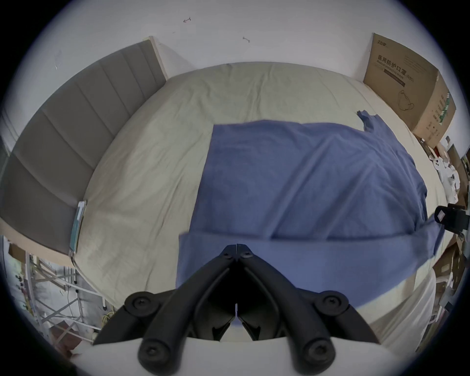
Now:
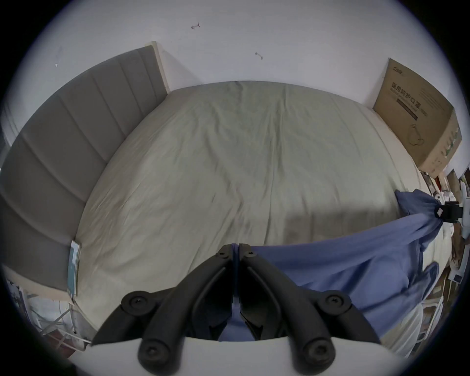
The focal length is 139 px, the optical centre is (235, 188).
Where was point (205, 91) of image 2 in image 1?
[199, 74]
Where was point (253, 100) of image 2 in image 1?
[241, 74]
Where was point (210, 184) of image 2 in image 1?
[200, 127]
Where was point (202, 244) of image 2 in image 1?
[191, 164]
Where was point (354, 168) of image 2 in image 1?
[332, 113]
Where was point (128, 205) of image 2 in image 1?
[133, 155]
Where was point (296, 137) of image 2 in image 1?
[276, 93]
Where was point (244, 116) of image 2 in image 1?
[231, 85]
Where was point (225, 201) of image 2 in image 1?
[211, 134]
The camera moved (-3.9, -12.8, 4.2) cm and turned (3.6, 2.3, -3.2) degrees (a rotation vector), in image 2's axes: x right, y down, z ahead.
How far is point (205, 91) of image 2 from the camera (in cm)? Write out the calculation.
Same point in image 1: (199, 74)
Lens distortion: too large to triangulate
Estimated depth ≈ 58.1 cm
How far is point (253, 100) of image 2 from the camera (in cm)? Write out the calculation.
Same point in image 1: (241, 74)
Lens distortion: too large to triangulate
Estimated depth ≈ 47.6 cm
